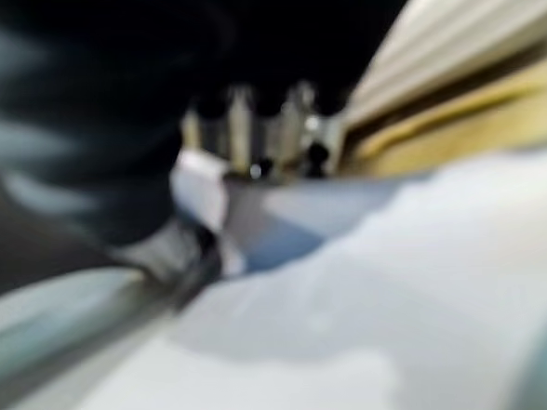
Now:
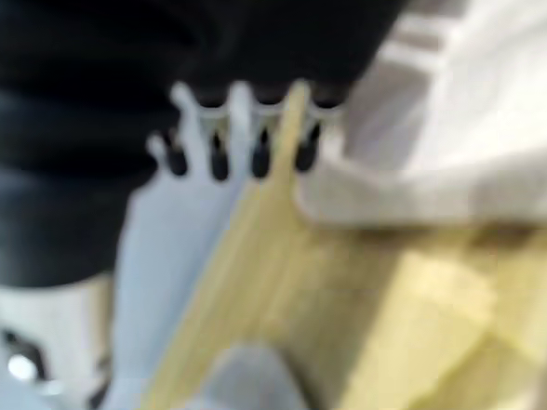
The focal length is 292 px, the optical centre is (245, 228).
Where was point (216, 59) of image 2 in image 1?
on the gripper
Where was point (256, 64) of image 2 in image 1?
on the gripper
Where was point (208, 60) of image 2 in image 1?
on the gripper
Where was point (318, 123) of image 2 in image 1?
on the gripper
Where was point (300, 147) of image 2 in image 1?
on the gripper
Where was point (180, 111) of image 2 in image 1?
on the gripper
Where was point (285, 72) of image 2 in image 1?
on the gripper
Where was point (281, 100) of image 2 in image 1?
on the gripper
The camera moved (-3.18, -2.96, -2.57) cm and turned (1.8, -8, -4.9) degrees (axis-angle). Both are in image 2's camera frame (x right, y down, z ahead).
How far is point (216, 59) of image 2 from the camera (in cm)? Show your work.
In image 1: it moves with the camera, so can't triangulate
Depth ≈ 6.6 cm
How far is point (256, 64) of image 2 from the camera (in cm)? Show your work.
In image 1: it moves with the camera, so can't triangulate
Depth ≈ 7.1 cm
